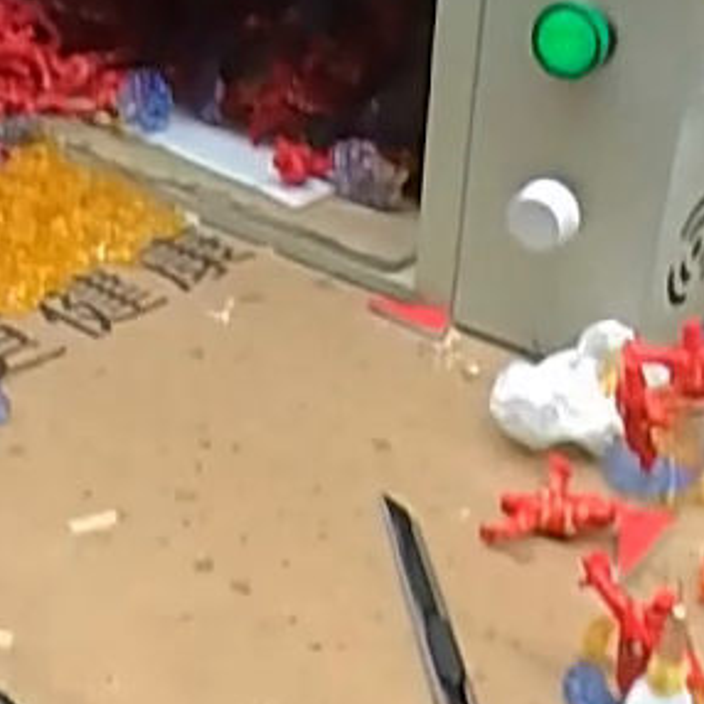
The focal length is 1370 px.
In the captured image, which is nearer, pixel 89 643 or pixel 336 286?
pixel 89 643

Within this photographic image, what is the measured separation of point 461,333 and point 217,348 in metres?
0.108

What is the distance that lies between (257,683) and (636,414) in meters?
0.172

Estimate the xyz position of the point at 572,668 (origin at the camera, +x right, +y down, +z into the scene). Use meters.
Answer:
(0.067, 0.097, 0.424)

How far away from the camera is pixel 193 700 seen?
1.348 ft

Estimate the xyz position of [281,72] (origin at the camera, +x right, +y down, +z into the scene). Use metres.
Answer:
(-0.037, -0.145, 0.716)

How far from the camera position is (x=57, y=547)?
1.559ft

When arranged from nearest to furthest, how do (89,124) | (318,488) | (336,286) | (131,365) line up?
(318,488), (131,365), (336,286), (89,124)

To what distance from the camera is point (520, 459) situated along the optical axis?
0.535 metres

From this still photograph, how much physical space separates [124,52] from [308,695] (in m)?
0.500

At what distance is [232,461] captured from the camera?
0.531 metres

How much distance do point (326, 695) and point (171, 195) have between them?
363mm

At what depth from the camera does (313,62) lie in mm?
742

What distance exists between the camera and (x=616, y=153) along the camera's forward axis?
1.807 feet

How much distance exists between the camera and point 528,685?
0.427 metres

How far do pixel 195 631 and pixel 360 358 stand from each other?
0.193 m

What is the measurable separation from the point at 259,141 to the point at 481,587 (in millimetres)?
356

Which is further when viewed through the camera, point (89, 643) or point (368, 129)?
point (368, 129)

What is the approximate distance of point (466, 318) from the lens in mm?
611

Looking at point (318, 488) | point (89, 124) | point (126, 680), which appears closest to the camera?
point (126, 680)

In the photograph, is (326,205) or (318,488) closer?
(318,488)

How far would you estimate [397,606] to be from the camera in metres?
0.452

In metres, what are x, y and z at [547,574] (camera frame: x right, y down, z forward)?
(0.066, 0.076, 0.469)
